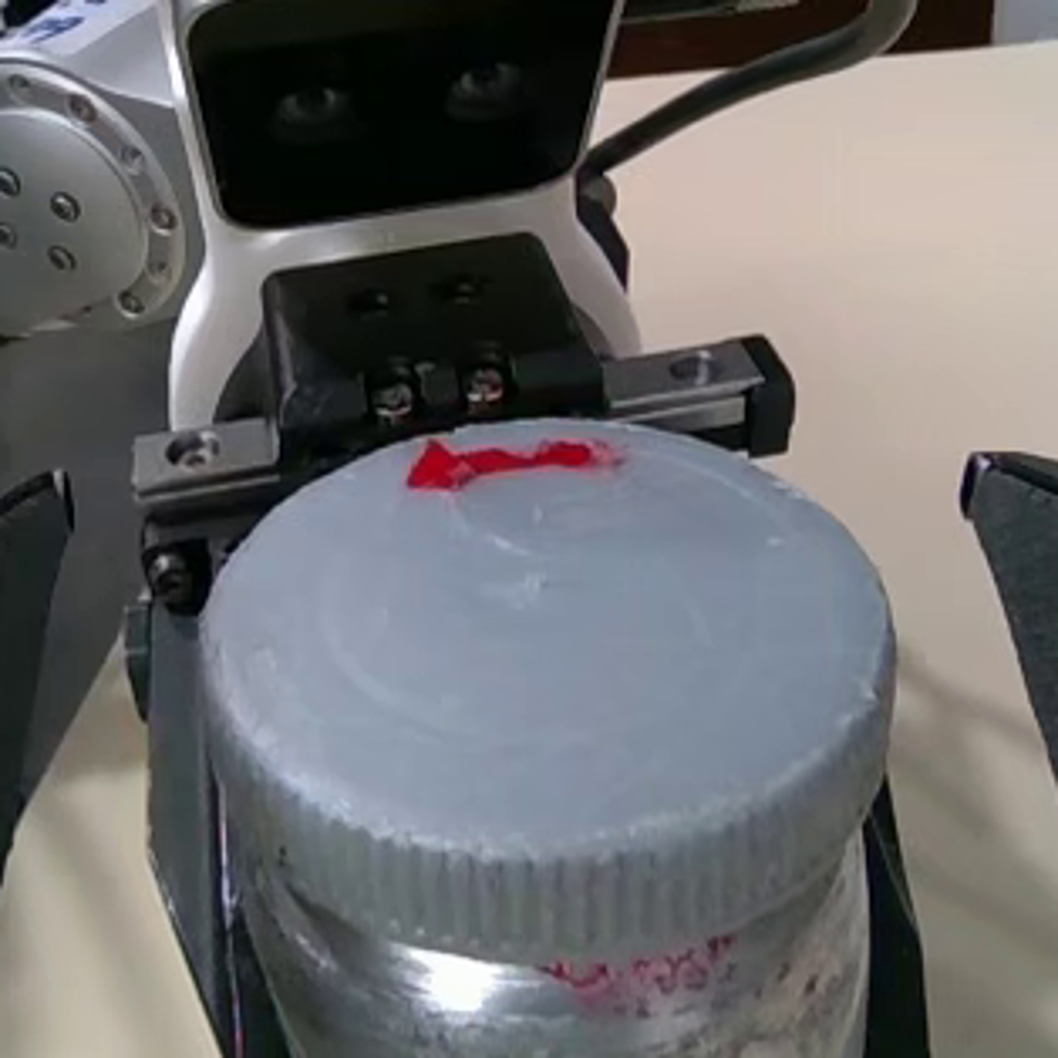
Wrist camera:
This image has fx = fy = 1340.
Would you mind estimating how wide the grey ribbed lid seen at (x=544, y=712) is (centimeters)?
4.2cm

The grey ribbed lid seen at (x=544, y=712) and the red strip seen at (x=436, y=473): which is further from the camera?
the red strip

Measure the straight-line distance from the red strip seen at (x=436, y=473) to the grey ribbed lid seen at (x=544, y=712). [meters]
0.028m

